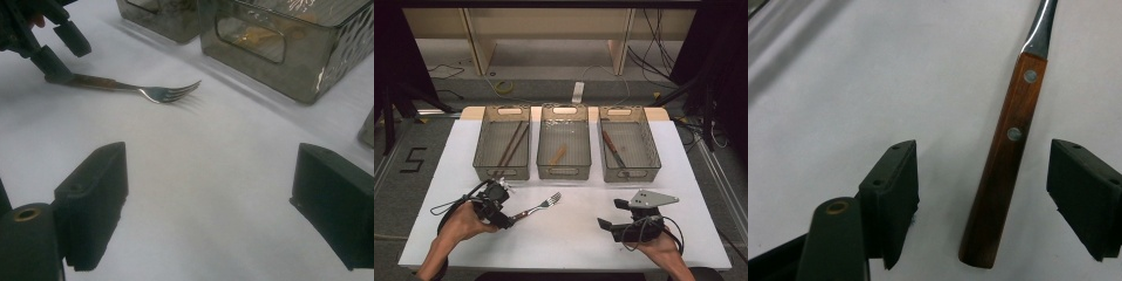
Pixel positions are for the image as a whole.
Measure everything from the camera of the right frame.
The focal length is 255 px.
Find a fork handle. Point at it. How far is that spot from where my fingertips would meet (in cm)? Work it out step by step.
Where the fingertips would meet: at (984, 157), depth: about 11.4 cm
Fork handle: at (1004, 158), depth: about 9.9 cm
Forward = object depth - fingertip depth = 9.9 - 11.4 = -1.5 cm
Right of the fingertips: about 0.7 cm
Down from the fingertips: about 0.0 cm
Straight-line distance = sqrt(forward^2 + right^2 + down^2) = sqrt((-1.5)^2 + 0.7^2 + 0.0^2) = 1.7 cm
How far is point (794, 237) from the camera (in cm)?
11.7
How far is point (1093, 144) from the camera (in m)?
0.123
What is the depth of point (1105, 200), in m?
0.069
